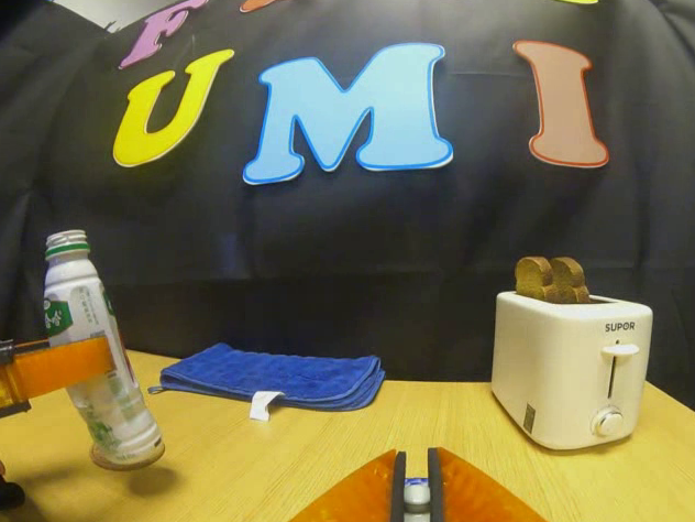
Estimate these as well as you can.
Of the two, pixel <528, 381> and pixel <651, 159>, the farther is pixel <651, 159>.
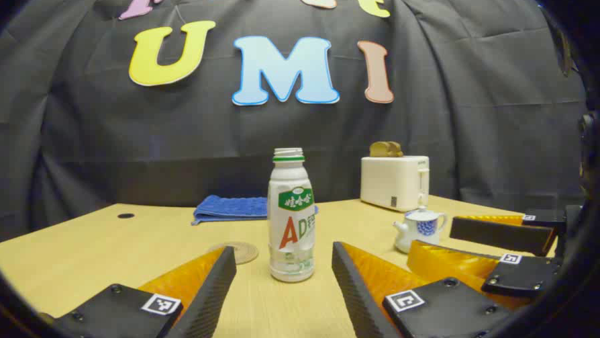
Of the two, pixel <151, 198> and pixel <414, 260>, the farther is pixel <151, 198>.
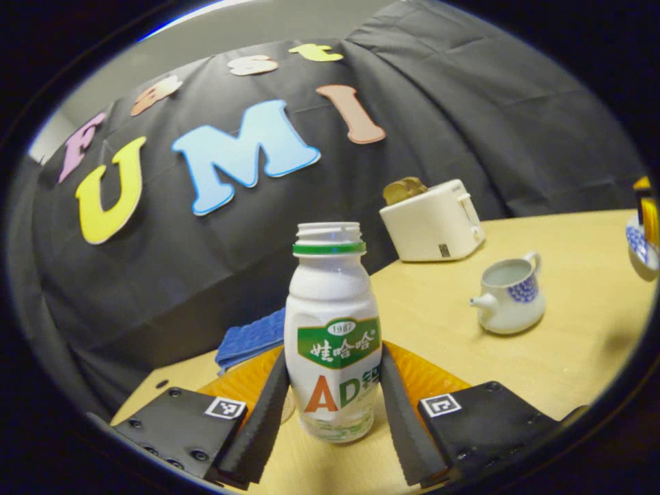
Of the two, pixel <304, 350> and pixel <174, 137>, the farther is pixel <174, 137>.
